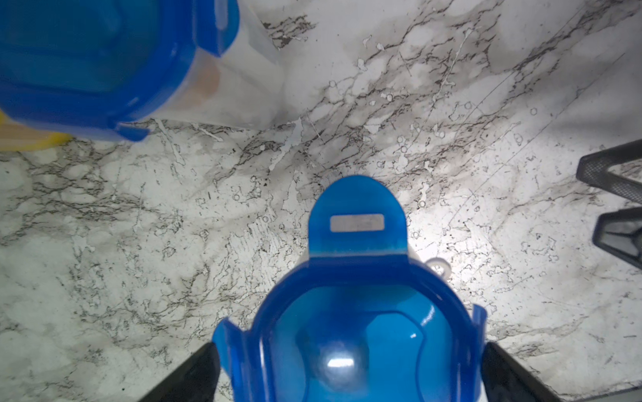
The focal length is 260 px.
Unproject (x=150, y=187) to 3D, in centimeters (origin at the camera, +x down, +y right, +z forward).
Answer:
(-1.0, -14.3, 23.6)

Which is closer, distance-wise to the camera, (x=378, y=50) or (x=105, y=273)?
(x=378, y=50)

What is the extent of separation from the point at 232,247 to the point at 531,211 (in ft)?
0.855

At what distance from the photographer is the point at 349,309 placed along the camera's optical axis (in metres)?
0.083

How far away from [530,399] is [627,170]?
0.827 ft

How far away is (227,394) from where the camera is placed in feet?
0.889

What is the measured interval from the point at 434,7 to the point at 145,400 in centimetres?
25.3

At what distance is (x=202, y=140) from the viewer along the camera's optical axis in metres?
0.224

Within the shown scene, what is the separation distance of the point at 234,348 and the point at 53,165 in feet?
0.835

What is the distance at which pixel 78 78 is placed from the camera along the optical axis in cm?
8.3

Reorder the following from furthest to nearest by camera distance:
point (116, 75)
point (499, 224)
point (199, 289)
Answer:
point (199, 289) → point (499, 224) → point (116, 75)

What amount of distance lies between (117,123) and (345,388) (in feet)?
0.357

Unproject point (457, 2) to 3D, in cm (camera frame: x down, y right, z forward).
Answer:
(-13.6, 10.0, 18.6)

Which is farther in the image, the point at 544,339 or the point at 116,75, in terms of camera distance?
the point at 544,339

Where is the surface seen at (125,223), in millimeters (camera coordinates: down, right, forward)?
(19, -170, 245)

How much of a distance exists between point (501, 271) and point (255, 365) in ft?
0.739

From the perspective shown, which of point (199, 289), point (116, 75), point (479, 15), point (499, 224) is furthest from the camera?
point (199, 289)

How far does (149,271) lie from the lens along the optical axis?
252 millimetres

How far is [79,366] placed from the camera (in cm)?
27.9

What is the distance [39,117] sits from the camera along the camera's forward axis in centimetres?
8.7

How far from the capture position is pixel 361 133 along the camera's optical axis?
210 millimetres

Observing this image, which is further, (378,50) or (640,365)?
(640,365)

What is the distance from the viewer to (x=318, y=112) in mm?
210
